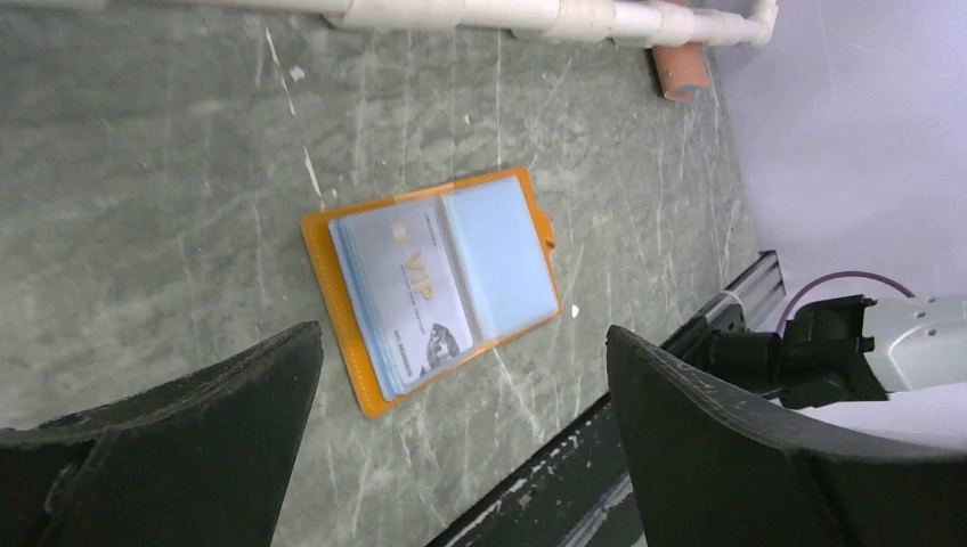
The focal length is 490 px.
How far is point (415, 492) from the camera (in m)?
0.264
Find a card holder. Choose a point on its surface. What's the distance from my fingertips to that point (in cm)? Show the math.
Where the fingertips would meet: at (462, 334), depth ≈ 14.9 cm
Card holder: at (374, 253), depth ≈ 24.7 cm
Forward = object depth − fingertip depth = 24.7 − 14.9 = 9.8 cm
Right of the fingertips ≈ -4.8 cm
Down from the fingertips ≈ -2.9 cm
Straight-line distance = √(forward² + right² + down²) = √(9.8² + (-4.8)² + (-2.9)²) = 11.3 cm
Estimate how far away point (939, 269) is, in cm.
58.5
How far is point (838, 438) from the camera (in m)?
0.068
